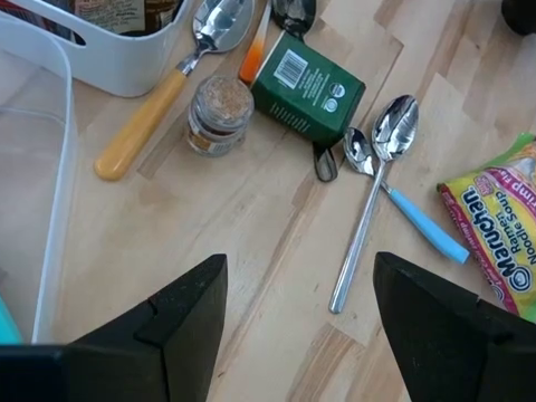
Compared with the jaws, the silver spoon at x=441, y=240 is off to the right.
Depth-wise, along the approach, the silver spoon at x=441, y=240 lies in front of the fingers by 190 mm.
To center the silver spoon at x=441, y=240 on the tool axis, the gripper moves 140 mm right and 82 mm down.
